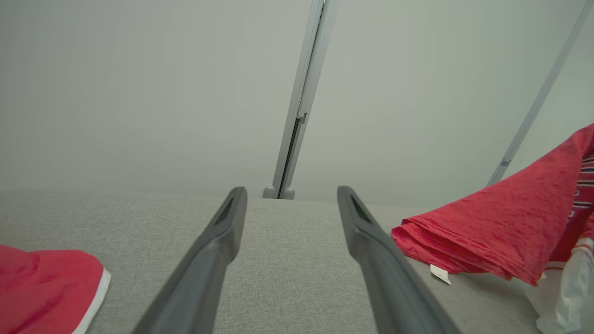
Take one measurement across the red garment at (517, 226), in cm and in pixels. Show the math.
Actual span ≈ 13.7 cm
Opposite edges: (495, 183), (541, 274)
Span in pixels = √((541 - 495)² + (274 - 183)²) = 102 px
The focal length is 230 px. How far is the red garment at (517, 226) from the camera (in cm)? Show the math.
Distance from the camera = focal length · actual span / span in pixels = 230 · 13.7 / 102 = 30.9 cm
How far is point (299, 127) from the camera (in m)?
0.712
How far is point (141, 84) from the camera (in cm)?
54.5
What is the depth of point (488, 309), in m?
0.302
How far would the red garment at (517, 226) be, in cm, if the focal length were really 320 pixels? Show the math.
Distance from the camera = focal length · actual span / span in pixels = 320 · 13.7 / 102 = 43.0 cm
